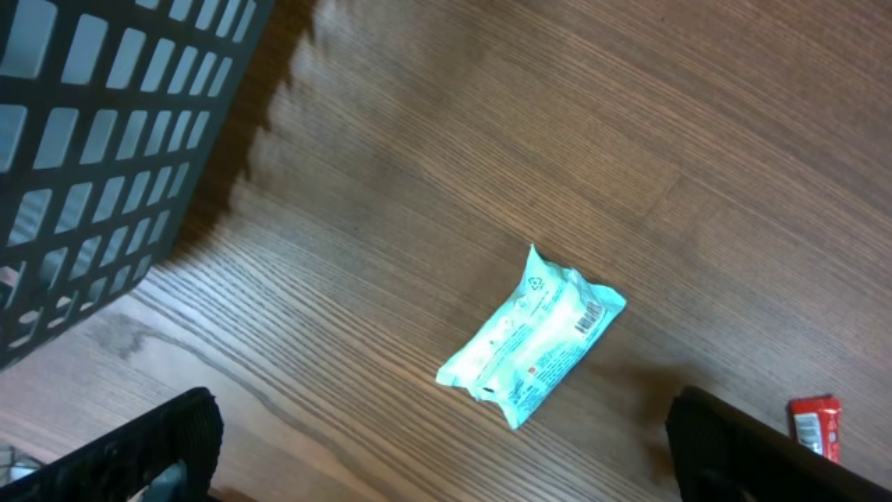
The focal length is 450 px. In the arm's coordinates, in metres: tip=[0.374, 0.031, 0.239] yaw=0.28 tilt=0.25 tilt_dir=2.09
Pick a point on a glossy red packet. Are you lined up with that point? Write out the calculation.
Glossy red packet: at (816, 412)
Where the gripper would land: (466, 227)
Gap right in the picture: about 0.281 m
Gap up in the picture: about -0.142 m
Picture right, in the arm's axes = (cos(yaw), sin(yaw)) = (cos(0.28), sin(0.28)) = (0.961, 0.276)
Picture up, in the arm's axes = (-sin(yaw), cos(yaw)) = (-0.276, 0.961)
Move = gap right * picture right + gap up * picture up = 0.281 * (0.961, 0.276) + (-0.142) * (-0.276, 0.961) = (0.309, -0.059) m
Target = tip + move = (0.374, 0.031) + (0.309, -0.059) = (0.683, -0.028) m
Length of the move = sqrt(0.309^2 + (-0.059)^2) = 0.315 m
Lined up (within 0.02 m)? 0.315 >= 0.02, so no
